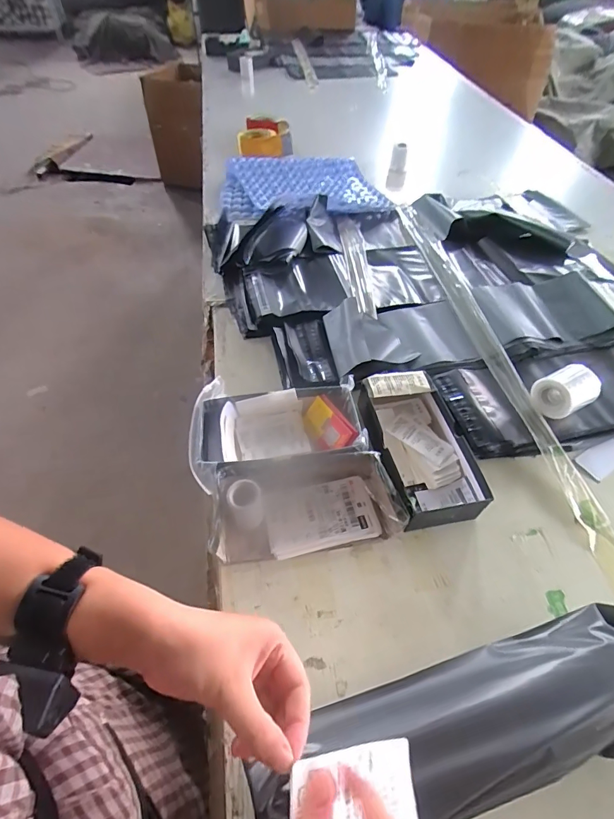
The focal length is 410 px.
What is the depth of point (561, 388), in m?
0.589
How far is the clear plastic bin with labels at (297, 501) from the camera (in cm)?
51.9
